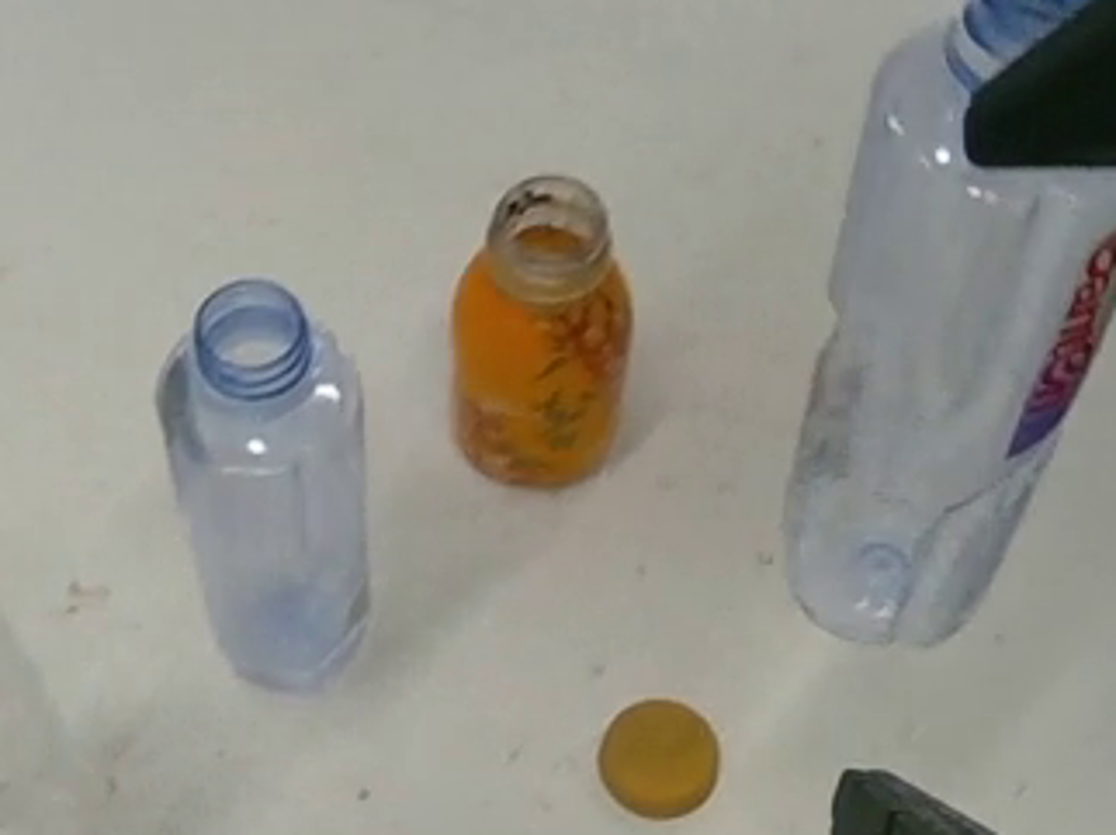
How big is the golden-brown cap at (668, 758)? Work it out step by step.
True span ~ 4.1 cm
Opposite edges: (597, 758), (719, 758)
Apparent span = 719 - 597 = 122 px
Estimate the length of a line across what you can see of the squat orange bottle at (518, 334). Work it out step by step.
True span ~ 5.9 cm
Opposite edges: (452, 334), (629, 334)
Apparent span = 629 - 452 = 177 px
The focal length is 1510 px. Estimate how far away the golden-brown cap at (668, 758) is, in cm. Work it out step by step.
Depth = focal length * true span / apparent span = 1510 * 4.1 / 122 = 50.7 cm
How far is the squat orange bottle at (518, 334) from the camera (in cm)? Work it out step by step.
Depth = focal length * true span / apparent span = 1510 * 5.9 / 177 = 50.3 cm
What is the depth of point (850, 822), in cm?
14.3
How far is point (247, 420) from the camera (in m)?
0.39
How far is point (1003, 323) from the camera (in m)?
0.28
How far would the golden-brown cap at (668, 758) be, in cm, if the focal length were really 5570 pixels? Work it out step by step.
Depth = focal length * true span / apparent span = 5570 * 4.1 / 122 = 187.2 cm
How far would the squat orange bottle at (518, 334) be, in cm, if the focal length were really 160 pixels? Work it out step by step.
Depth = focal length * true span / apparent span = 160 * 5.9 / 177 = 5.3 cm
